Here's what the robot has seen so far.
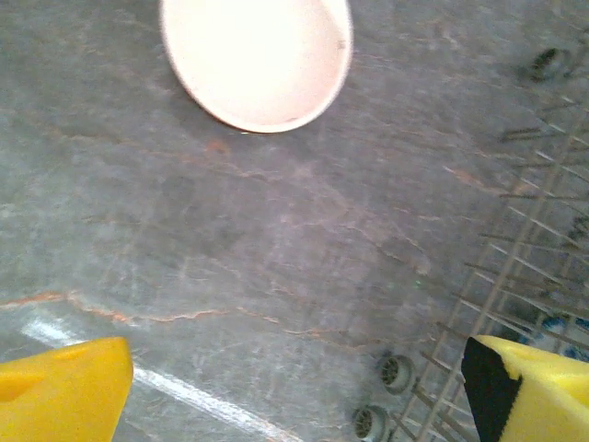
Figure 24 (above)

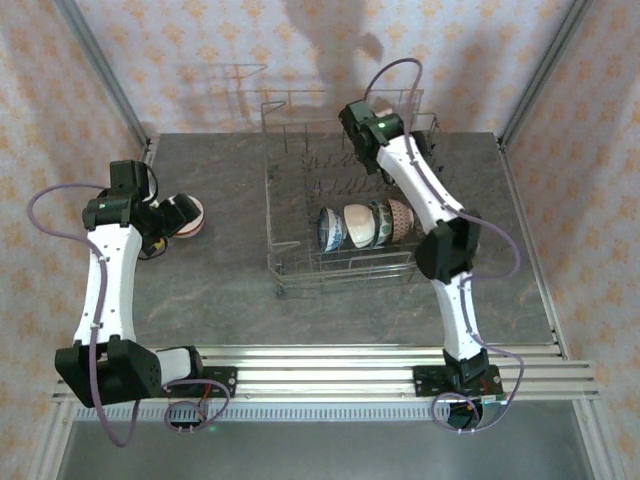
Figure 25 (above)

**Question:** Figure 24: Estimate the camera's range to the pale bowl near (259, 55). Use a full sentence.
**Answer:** The distance between the lens and the pale bowl near (259, 55) is 24.9 centimetres.

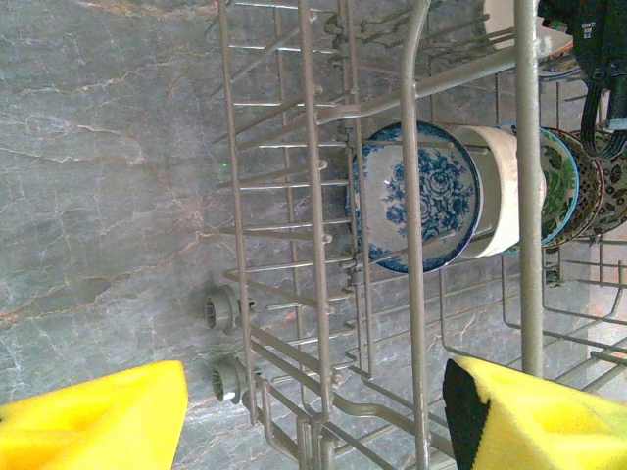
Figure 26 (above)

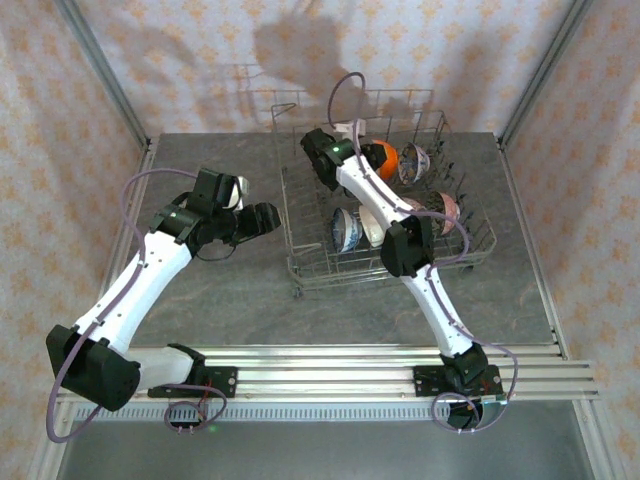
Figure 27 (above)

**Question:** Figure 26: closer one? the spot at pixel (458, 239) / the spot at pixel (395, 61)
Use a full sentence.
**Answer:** The nearer to the camera, of the spot at pixel (458, 239) and the spot at pixel (395, 61), is the spot at pixel (458, 239).

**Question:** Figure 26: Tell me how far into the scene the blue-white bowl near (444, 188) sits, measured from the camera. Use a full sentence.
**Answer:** In camera coordinates, the blue-white bowl near (444, 188) has a depth of 30.0 centimetres.

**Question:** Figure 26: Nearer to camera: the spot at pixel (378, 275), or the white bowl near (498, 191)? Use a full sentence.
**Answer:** Of the spot at pixel (378, 275) and the white bowl near (498, 191), the camera is closer to the white bowl near (498, 191).

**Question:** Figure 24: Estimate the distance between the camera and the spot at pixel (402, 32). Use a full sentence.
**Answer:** Along the camera's viewing axis, the spot at pixel (402, 32) is 32.3 centimetres out.

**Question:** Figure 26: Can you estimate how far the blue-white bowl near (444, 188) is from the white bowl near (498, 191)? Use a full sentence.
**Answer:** In the real scene, the white bowl near (498, 191) and the blue-white bowl near (444, 188) are separated by 3.9 centimetres, point to point.

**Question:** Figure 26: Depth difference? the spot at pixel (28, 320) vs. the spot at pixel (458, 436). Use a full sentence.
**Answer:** Along the optical axis, the spot at pixel (28, 320) lies beyond the spot at pixel (458, 436) by 14.8 centimetres.

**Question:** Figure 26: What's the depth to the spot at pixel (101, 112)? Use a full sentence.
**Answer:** The spot at pixel (101, 112) is at a depth of 25.2 centimetres.

